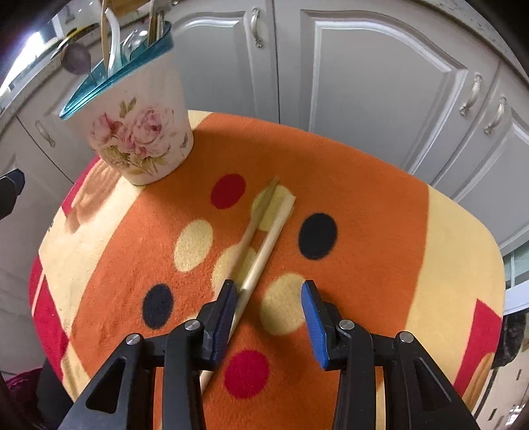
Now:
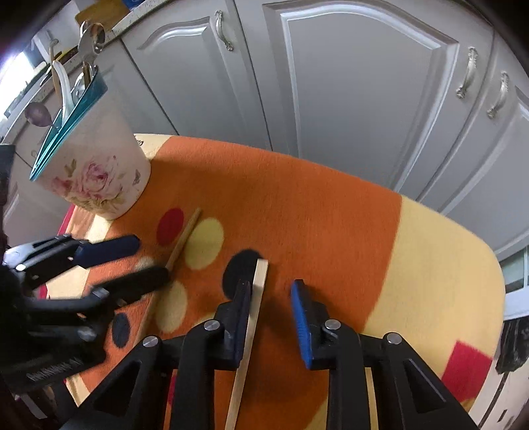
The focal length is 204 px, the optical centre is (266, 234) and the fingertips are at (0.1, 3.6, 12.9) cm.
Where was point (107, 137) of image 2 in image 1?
[168, 90]
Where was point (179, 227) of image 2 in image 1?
[240, 192]
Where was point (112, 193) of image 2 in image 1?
[158, 151]
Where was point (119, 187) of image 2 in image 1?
[167, 145]
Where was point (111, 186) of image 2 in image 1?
[161, 142]
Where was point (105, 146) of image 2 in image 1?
[164, 98]
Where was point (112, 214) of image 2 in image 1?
[148, 177]
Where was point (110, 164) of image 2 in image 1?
[167, 118]
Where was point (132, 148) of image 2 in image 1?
[184, 111]
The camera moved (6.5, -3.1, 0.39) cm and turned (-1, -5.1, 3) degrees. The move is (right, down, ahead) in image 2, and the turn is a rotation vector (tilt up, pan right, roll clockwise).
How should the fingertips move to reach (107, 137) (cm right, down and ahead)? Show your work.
Match in image 1: (168, 90)
Lens distortion: too large to triangulate
Depth: about 12.1 cm
Right of the camera: about -13.7 cm
Down from the camera: about -8.4 cm
From the fingertips = (right, down, depth) - fingertips = (-13.7, -8.4, 12.1) - (0.1, 3.6, 12.9) = (-13.8, -12.0, -0.8) cm
Between the fingers? no
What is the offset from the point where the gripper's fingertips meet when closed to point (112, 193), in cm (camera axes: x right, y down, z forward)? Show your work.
Match in image 1: (158, 151)
Lens distortion: too large to triangulate
Depth: about 15.6 cm
Right of the camera: about -15.1 cm
Down from the camera: about -4.0 cm
From the fingertips = (right, down, depth) - fingertips = (-15.1, -4.0, 15.6) - (0.1, 3.6, 12.9) = (-15.2, -7.6, 2.7) cm
Between the fingers? no
